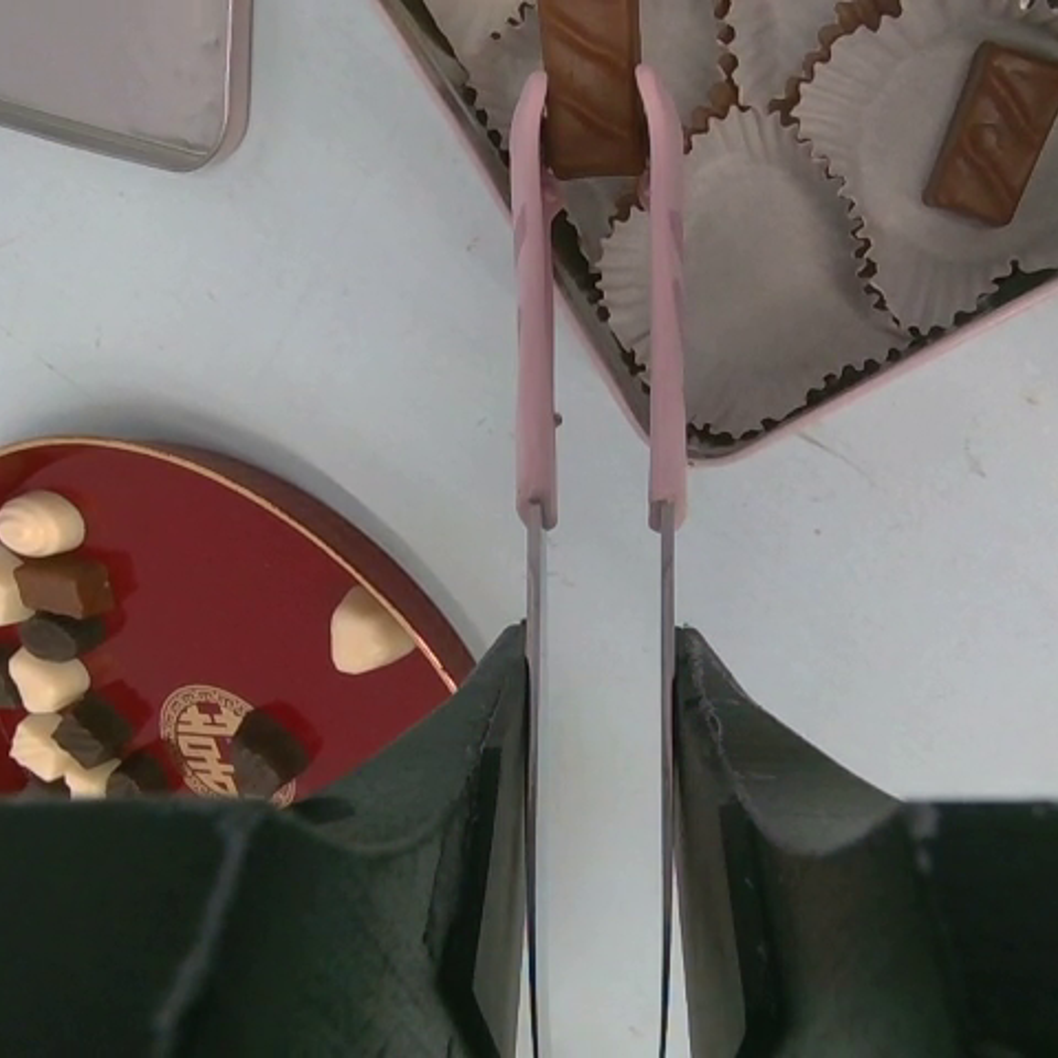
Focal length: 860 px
> Planning a pinch grasp: is the chocolate near 1017,89 narrower than the 2 inches finger gap? Yes or no?
yes
> Check which of the gold emblem near 199,721 and the chocolate near 1017,89 is farther from the camera.
the gold emblem
> please estimate depth for the red plate near 234,567
A rough figure will do.
around 13 inches
